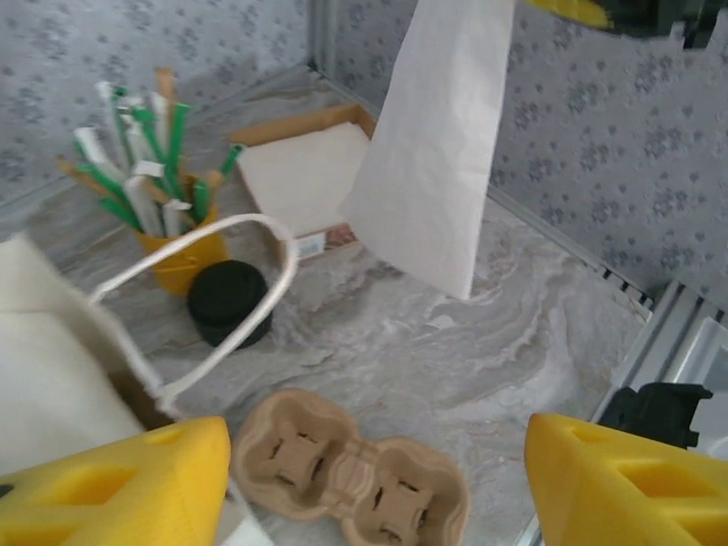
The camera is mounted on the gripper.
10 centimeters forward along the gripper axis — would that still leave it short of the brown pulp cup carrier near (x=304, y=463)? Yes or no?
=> Yes
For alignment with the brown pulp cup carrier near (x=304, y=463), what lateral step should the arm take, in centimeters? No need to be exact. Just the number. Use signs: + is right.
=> -7
